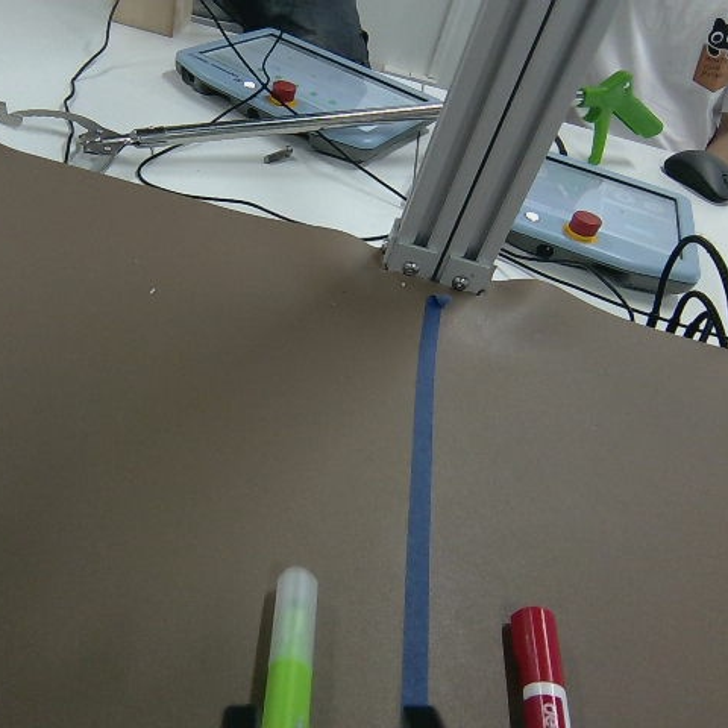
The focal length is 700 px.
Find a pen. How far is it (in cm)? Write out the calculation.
Pixel: (534, 622)
Edge pixels: (519, 671), (561, 665)
Size in pixels = √((561 - 519)² + (671 - 665)²) = 42 px
Real size ≈ 1.6 cm
Depth = focal length × real size / size in pixels = 700 × 1.6 / 42 = 26.7 cm
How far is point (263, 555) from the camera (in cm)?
28.5
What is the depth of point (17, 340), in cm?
34.9
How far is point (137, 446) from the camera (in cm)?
31.4
